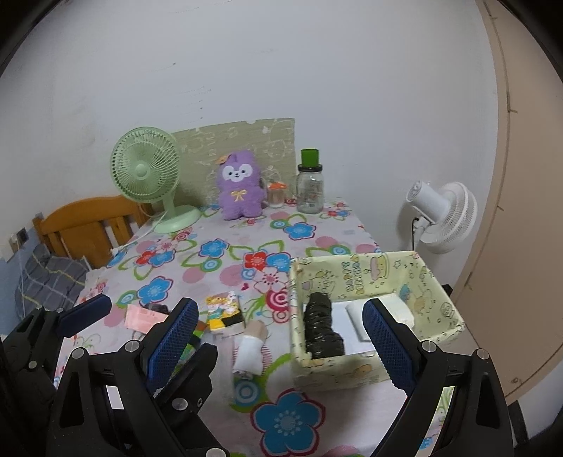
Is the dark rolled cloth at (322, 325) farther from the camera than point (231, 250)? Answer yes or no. No
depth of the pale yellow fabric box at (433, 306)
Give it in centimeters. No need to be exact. 22 cm, roughly.
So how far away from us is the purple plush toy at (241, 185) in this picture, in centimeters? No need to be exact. The purple plush toy at (241, 185) sits about 61 cm away.
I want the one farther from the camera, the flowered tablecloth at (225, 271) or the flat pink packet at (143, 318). The flowered tablecloth, it's more distant.
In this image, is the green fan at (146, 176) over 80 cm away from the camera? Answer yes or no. No
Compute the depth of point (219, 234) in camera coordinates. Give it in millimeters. Point (219, 234) sits about 564 mm away.
